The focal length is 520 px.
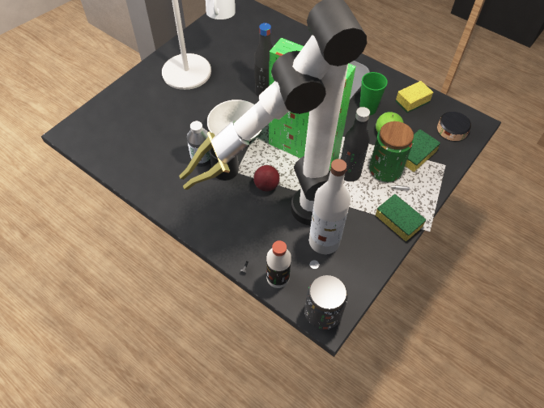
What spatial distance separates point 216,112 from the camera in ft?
4.787

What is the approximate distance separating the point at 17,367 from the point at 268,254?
1.352m

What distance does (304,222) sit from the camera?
1285 millimetres

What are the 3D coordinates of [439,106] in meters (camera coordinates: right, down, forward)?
(0.487, -0.283, 1.525)

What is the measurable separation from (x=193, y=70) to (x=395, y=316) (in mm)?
1224

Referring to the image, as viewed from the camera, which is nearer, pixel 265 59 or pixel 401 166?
pixel 401 166

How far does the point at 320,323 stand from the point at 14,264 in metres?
1.594

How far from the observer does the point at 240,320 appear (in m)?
2.064

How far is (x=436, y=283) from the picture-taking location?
85.02 inches

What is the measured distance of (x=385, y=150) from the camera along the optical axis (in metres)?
1.270

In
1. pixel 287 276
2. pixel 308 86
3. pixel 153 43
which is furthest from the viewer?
pixel 153 43

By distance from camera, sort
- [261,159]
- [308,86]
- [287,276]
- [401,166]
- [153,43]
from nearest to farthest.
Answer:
[308,86] → [287,276] → [401,166] → [261,159] → [153,43]

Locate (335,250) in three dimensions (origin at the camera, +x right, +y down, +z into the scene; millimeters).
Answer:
(152, 112, 1258)

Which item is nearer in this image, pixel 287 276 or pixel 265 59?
pixel 287 276

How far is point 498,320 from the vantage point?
2076 millimetres

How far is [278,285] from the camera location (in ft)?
3.916

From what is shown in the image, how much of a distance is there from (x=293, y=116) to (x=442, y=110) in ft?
1.619

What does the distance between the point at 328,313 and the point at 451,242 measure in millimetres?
1362

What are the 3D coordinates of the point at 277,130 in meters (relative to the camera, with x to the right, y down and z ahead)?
(0.014, -0.192, 1.372)

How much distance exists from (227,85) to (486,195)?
4.684 feet

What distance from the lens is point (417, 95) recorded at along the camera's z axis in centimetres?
149.1

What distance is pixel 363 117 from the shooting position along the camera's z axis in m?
1.189
